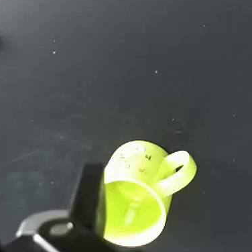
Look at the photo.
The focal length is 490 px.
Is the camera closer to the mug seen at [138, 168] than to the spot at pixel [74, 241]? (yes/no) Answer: no
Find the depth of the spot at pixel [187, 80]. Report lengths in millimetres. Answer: Roughly 549 mm from the viewpoint.
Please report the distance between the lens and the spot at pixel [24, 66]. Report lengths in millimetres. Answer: Depth: 590 mm.
